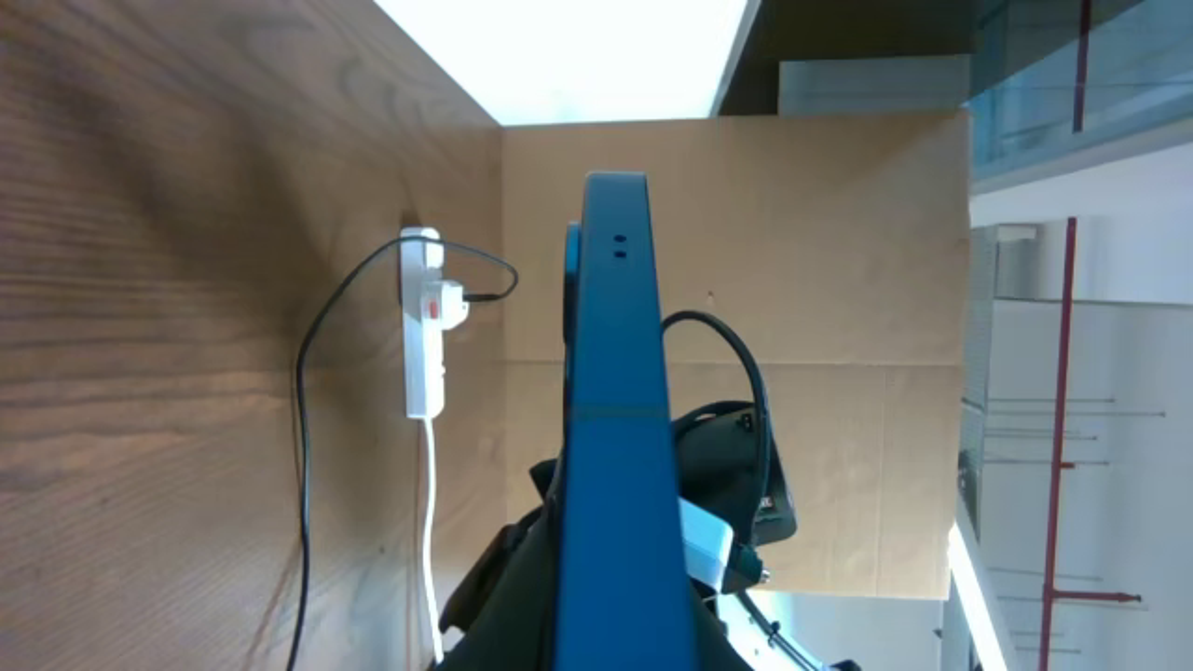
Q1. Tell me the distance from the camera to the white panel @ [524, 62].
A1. Roughly 75.2 centimetres

